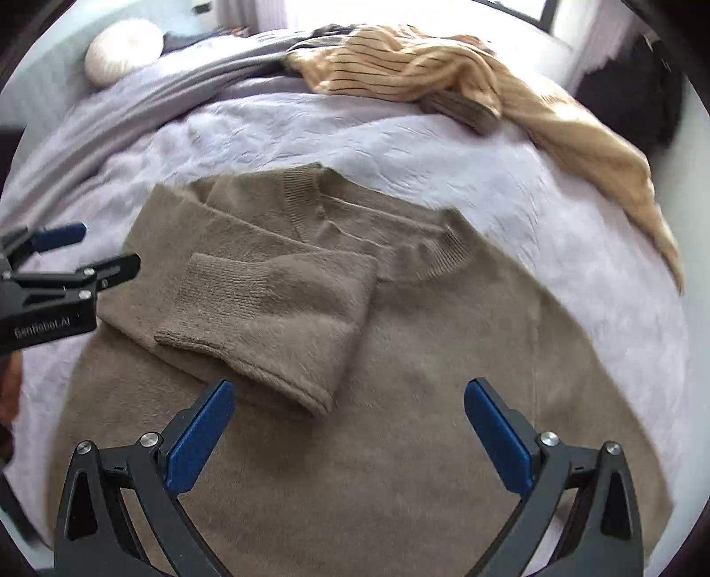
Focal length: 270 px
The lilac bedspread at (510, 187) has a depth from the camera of 23.9 centimeters.
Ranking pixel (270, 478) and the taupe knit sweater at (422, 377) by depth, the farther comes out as the taupe knit sweater at (422, 377).
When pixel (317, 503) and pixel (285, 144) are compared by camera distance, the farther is pixel (285, 144).
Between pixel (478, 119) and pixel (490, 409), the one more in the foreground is pixel (490, 409).
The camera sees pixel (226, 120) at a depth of 31.5 centimeters.
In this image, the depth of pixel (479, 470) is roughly 13.9 centimeters.
